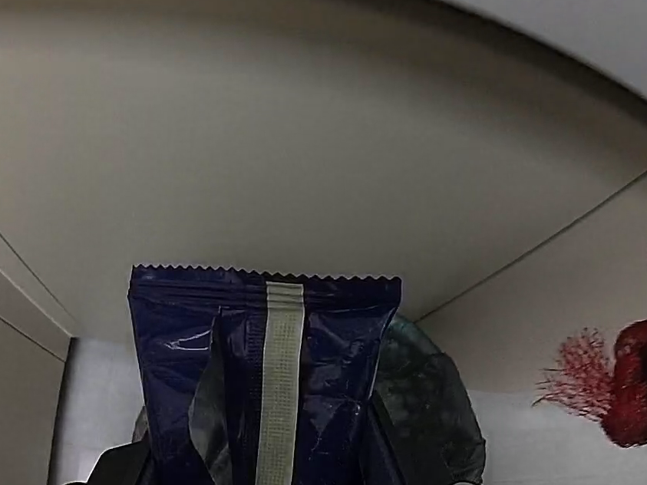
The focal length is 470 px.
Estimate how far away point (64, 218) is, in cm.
26.5
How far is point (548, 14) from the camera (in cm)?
8.7
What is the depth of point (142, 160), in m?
0.21
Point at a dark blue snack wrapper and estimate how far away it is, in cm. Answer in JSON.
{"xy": [273, 399], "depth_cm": 9.2}
